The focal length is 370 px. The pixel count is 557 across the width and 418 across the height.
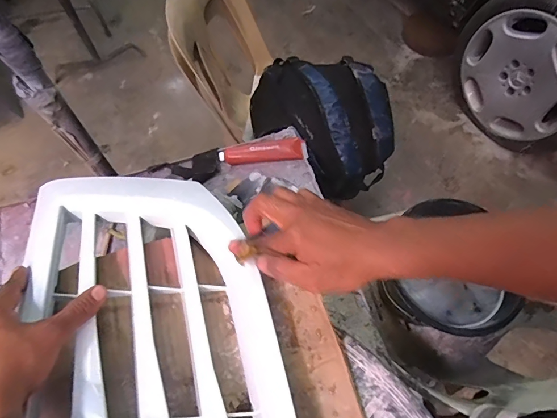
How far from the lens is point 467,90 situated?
5.192 feet

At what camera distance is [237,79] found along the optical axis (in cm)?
184.1

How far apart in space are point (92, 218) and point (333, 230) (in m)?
0.302

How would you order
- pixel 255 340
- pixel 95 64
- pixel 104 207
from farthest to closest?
1. pixel 95 64
2. pixel 104 207
3. pixel 255 340

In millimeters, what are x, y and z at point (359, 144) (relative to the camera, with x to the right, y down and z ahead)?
(216, -173, 998)

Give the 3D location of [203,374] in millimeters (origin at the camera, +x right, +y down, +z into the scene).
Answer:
(-69, 151, 340)

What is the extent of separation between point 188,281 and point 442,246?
25.1 cm

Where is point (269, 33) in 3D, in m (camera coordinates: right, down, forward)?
(-0.043, -0.885, 1.875)

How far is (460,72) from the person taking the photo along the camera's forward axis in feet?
5.262

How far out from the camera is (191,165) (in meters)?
0.746

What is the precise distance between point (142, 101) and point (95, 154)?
111.6 cm

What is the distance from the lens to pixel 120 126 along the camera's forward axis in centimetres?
155.0

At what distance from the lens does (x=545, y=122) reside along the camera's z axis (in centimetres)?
135.5

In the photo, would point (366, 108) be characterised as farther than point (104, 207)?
Yes

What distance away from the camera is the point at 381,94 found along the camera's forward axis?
1000 millimetres

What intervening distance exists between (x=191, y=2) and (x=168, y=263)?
667 mm

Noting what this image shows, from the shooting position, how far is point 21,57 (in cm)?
55.6

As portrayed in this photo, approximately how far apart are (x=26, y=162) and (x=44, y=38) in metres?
0.778

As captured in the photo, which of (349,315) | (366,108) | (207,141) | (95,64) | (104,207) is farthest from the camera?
(95,64)

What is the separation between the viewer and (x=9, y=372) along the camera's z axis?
0.877ft

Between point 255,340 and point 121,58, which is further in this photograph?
point 121,58

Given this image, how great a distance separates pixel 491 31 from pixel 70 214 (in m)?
1.541

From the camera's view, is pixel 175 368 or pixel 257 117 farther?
pixel 257 117
